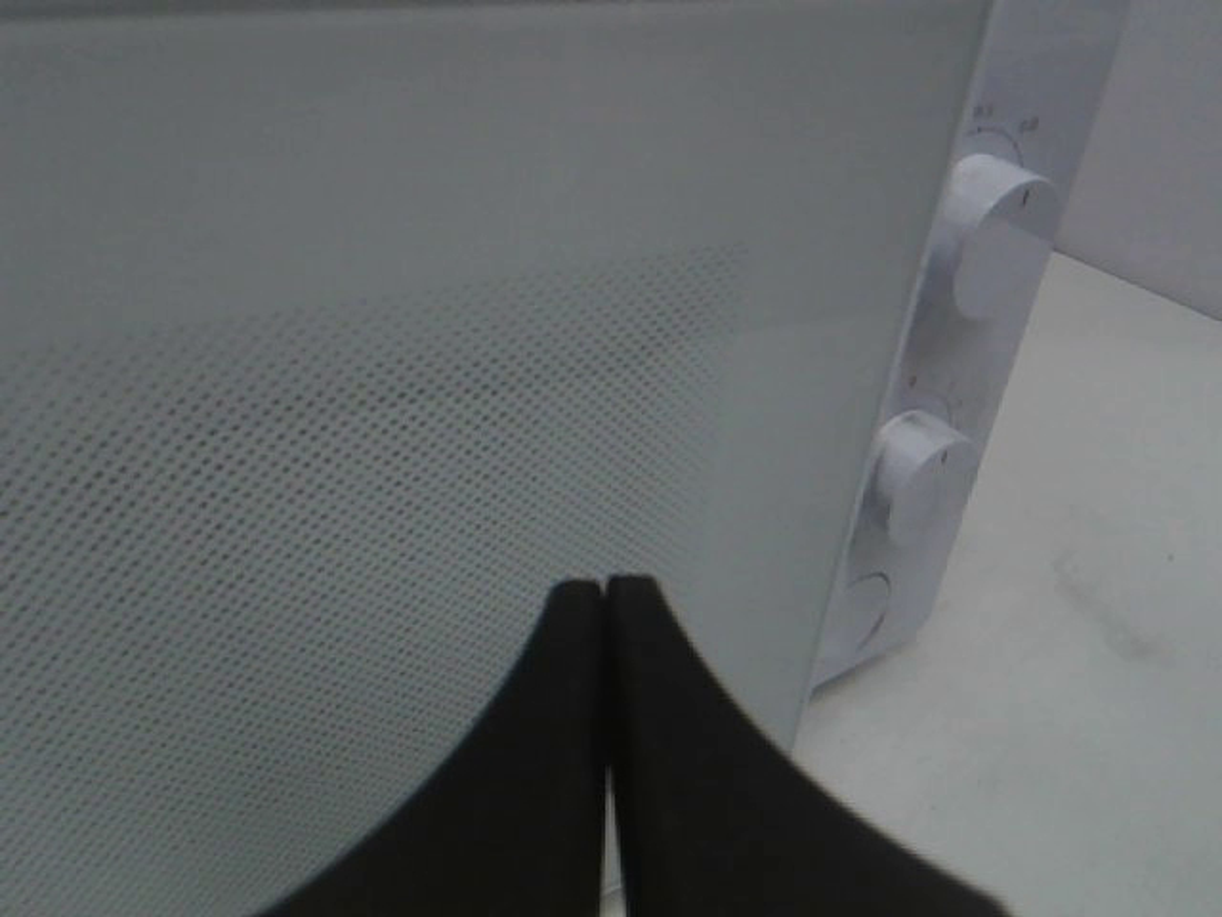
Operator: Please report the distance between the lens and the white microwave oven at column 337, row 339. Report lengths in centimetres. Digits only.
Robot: 13.6
